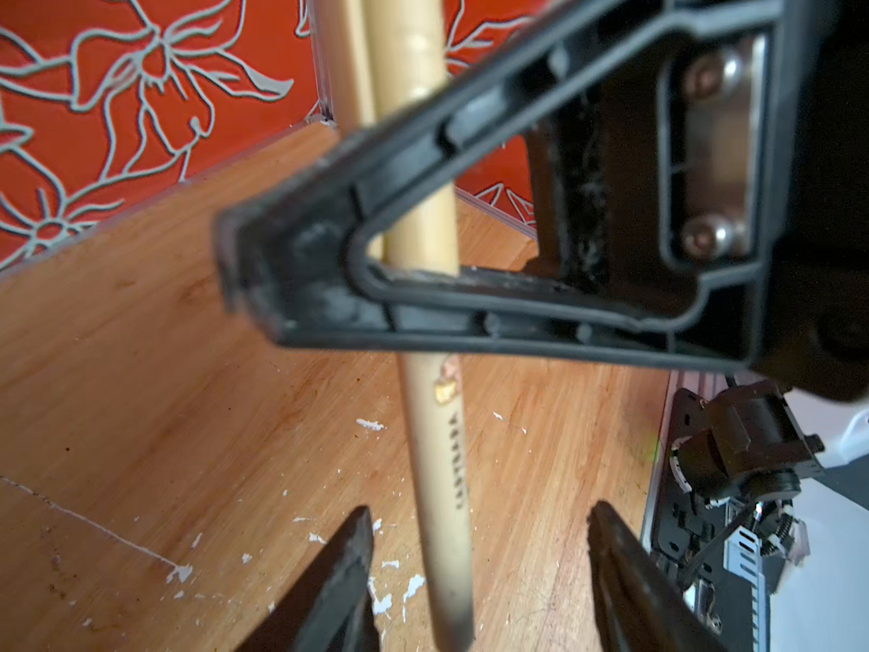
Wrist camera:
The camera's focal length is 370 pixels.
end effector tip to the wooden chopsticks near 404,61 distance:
9 centimetres
